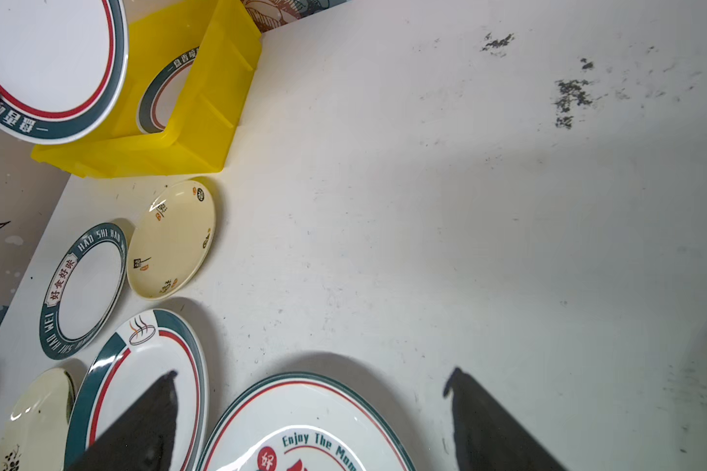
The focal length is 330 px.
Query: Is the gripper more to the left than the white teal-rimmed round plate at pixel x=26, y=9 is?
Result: No.
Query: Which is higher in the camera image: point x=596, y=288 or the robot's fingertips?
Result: Point x=596, y=288.
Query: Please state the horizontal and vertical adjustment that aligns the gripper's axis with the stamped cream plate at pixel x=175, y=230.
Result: 184 millimeters to the left; 143 millimeters down.
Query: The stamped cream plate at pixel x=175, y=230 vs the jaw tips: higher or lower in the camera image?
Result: Higher.
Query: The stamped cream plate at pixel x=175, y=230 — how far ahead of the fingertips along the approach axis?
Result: 320 millimeters.
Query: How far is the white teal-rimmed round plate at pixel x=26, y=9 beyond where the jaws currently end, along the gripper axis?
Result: 267 millimeters.
